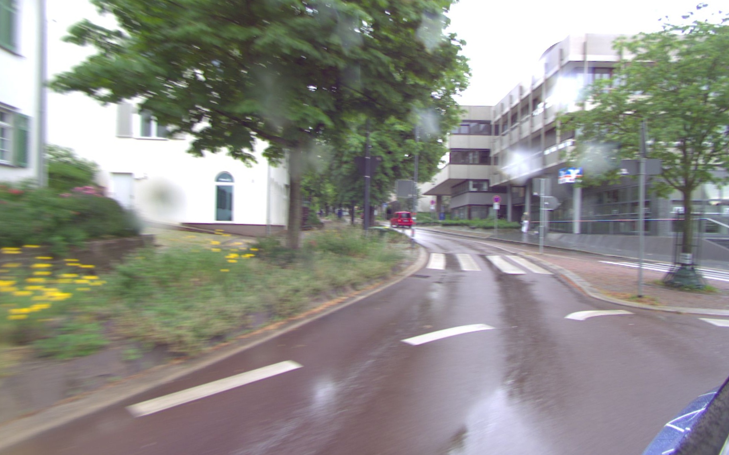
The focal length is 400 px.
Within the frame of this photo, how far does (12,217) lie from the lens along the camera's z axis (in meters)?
6.26

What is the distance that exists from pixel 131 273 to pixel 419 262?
9.62m

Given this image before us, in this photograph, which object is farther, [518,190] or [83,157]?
[518,190]

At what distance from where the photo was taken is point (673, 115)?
8.86 metres

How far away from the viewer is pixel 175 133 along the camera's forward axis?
683cm

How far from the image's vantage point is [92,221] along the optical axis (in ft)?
25.9

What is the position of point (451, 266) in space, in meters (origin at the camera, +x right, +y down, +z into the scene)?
(2.72, 1.17, 12.56)

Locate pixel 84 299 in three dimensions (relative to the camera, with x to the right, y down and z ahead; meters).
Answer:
(-3.06, 0.76, 4.31)

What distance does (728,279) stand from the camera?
39.2 ft

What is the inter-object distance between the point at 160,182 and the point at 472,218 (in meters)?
32.6

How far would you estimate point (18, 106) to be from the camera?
9.84 metres

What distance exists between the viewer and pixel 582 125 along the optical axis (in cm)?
1032

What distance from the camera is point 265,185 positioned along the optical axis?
63.7 ft

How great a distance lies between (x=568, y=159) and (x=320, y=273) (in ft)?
23.8

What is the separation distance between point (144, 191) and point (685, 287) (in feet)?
67.4

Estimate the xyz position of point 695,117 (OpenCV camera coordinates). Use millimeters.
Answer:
(7648, -2442, 9332)

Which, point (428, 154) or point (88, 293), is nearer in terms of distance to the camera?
point (88, 293)

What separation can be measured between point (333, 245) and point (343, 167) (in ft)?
28.7

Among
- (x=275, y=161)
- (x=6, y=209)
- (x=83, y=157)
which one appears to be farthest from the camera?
(x=83, y=157)

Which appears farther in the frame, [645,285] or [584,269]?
[584,269]

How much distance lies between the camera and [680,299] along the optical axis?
25.7ft

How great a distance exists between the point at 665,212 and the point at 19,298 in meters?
29.2

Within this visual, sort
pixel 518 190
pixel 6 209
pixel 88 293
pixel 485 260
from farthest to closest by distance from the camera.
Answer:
1. pixel 518 190
2. pixel 485 260
3. pixel 6 209
4. pixel 88 293
